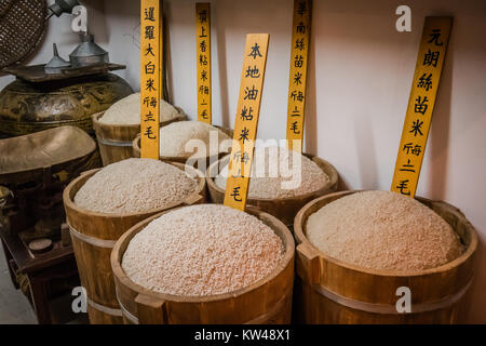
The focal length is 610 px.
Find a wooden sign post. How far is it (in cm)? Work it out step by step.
Location: (421, 104)
Edges: (402, 193), (439, 17)
Apparent size = √((439 − 402)² + (193 − 17)²) = 180 px
Physical size ≈ 46.5 cm
Depth = focal length × physical size ÷ apparent size = 610 × 46.5 ÷ 180 = 157.6 cm
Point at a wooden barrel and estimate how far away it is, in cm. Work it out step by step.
Location: (380, 287)
Edges: (296, 280), (471, 278)
Apparent size = √((471 − 296)² + (280 − 278)²) = 175 px
Physical size ≈ 39.4 cm
Depth = focal length × physical size ÷ apparent size = 610 × 39.4 ÷ 175 = 137.3 cm
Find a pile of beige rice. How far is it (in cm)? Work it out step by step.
Location: (202, 252)
Edges: (122, 258), (282, 243)
Apparent size = √((282 − 122)² + (258 − 243)²) = 161 px
Physical size ≈ 37.9 cm
Depth = focal length × physical size ÷ apparent size = 610 × 37.9 ÷ 161 = 143.6 cm
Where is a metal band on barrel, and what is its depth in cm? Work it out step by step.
Location: (254, 320)
Edges: (124, 311), (280, 309)
Apparent size = √((280 − 124)² + (311 − 309)²) = 156 px
Physical size ≈ 35.3 cm
Depth = focal length × physical size ÷ apparent size = 610 × 35.3 ÷ 156 = 138.0 cm
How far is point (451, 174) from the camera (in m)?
1.600
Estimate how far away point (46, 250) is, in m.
2.025
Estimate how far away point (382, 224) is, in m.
1.478
